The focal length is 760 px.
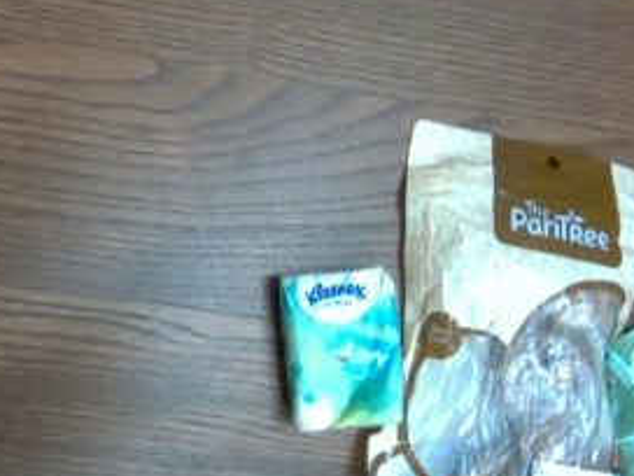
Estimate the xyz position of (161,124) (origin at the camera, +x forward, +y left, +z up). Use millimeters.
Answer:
(378, 79, 57)

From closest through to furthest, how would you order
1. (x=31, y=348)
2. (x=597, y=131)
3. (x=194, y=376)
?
(x=31, y=348)
(x=194, y=376)
(x=597, y=131)

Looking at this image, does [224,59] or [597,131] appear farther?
[597,131]

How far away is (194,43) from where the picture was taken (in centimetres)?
38.6

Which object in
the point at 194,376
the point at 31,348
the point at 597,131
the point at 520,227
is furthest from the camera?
the point at 597,131

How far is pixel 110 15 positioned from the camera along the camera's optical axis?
1.228 ft

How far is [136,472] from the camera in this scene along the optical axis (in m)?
0.360

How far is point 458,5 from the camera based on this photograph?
0.432 meters

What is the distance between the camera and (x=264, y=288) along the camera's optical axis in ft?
1.269

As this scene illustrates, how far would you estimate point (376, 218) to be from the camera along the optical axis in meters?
0.408

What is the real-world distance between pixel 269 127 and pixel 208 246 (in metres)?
0.069

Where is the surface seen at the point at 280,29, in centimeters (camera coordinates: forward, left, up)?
(40.0, 2.1, 10.8)

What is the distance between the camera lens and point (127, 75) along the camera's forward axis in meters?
0.374

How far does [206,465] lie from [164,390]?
0.043 m

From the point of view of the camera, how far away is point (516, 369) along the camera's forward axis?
394 millimetres

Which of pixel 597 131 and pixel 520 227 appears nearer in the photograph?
pixel 520 227

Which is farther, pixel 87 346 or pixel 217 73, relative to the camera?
pixel 217 73

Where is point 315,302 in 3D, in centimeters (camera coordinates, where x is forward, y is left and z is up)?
(36.4, 0.2, -3.1)

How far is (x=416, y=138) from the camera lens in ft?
1.368

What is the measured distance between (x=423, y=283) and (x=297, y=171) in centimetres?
8.5

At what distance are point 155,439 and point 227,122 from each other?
0.164 metres

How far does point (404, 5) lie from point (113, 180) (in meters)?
0.182
